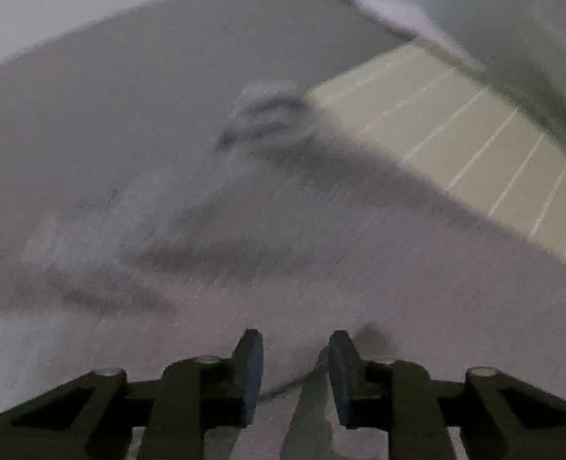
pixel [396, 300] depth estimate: 24.9 cm.
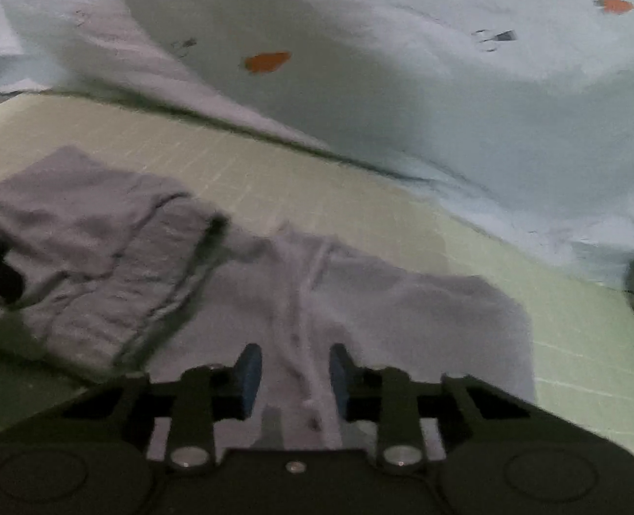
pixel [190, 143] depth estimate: 37.0 cm.
